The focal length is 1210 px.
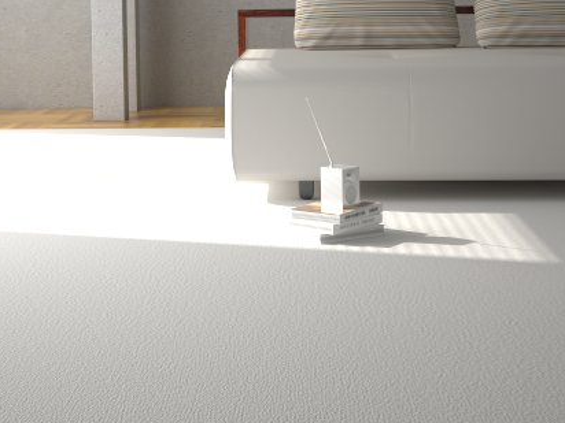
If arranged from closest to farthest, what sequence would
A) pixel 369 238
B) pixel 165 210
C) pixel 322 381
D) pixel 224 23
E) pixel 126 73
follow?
pixel 322 381 < pixel 369 238 < pixel 165 210 < pixel 126 73 < pixel 224 23

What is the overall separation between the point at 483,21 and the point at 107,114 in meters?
2.83

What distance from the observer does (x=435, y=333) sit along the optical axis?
2.94m

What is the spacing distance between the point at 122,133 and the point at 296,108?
8.46 feet

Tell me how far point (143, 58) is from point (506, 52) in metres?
3.75

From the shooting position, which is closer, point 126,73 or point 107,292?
point 107,292

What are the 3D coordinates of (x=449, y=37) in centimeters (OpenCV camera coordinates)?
(79, -83, 580)

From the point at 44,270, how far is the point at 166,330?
75 cm

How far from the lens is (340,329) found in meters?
2.97

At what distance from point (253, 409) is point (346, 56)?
3008mm

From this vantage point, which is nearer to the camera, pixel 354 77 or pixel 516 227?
pixel 516 227

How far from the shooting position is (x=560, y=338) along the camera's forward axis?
2.90 metres

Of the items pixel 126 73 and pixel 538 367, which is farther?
pixel 126 73

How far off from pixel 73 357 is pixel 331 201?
1465 mm

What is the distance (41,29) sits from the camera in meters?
8.51

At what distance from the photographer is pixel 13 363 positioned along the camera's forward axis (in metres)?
2.69

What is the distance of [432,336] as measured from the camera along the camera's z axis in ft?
9.56

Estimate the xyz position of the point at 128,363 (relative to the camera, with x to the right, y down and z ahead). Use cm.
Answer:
(-34, 33, 270)

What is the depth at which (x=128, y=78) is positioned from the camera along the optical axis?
7.80 metres

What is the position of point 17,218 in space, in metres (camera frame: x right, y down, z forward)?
(-0.96, 0.03, 4.38)

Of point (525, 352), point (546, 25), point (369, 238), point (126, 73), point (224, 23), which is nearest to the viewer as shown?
point (525, 352)

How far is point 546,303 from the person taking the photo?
10.5 feet

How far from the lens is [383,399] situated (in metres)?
2.48
